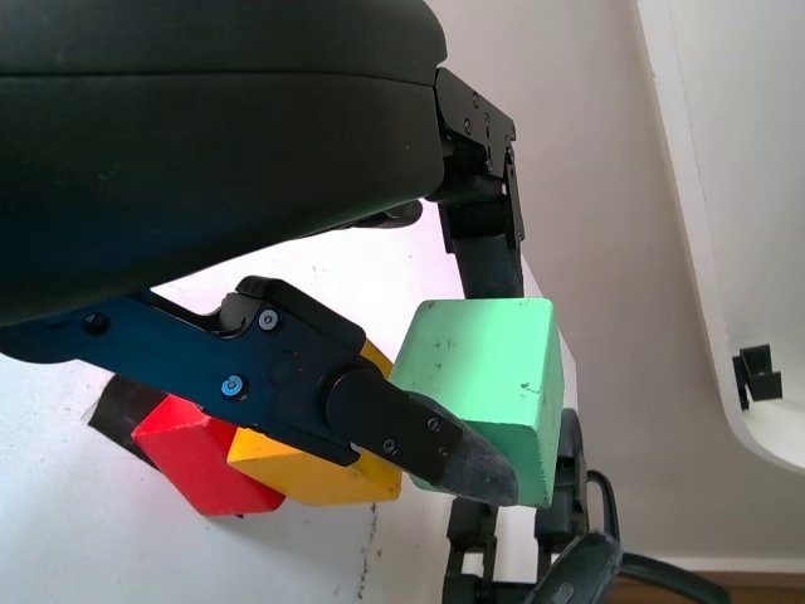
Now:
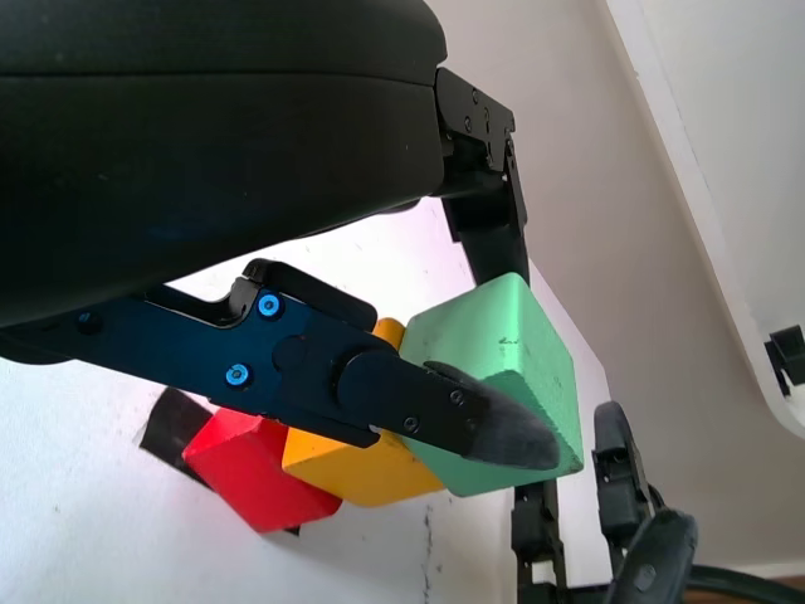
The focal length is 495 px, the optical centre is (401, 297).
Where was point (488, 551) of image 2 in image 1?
[431, 532]
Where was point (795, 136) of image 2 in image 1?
[800, 162]
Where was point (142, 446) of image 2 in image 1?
[91, 423]
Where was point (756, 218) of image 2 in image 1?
[747, 237]
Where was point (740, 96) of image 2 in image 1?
[753, 113]
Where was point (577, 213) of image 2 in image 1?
[573, 209]
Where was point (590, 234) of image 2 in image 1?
[582, 232]
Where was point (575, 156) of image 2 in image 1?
[578, 152]
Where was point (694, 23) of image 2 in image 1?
[721, 31]
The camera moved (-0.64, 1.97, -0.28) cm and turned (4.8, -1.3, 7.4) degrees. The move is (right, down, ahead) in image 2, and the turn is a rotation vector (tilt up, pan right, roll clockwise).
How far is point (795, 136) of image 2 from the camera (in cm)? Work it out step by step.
Match in image 1: (800, 162)
Lens distortion: small
With the camera's turn undone = (800, 162) rotated by (-4.8, 1.3, -7.4) degrees = (791, 153)
Disparity in y = 153 - 136 = 17 px
Pixels from centre = 153 - 297 = -144 px
Depth = (focal length * move down - pixels from centre * move ahead) / disparity = (495 * 1.97 - (-144) * (-0.28)) / 17 = (975.15 - 40.32) / 17 = 934.83 / 17 = 55.0 cm
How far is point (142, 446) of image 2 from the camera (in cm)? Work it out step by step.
Match in image 1: (91, 423)
Lens distortion: small
With the camera's turn undone = (91, 423) rotated by (-4.8, 1.3, -7.4) degrees = (119, 505)
Disparity in y = 505 - 446 = 59 px
Pixels from centre = 505 - 297 = 208 px
Depth = (focal length * move down - pixels from centre * move ahead) / disparity = (495 * 1.97 - 208 * (-0.28)) / 59 = (975.15 - (-58.24)) / 59 = 1033.39 / 59 = 17.5 cm
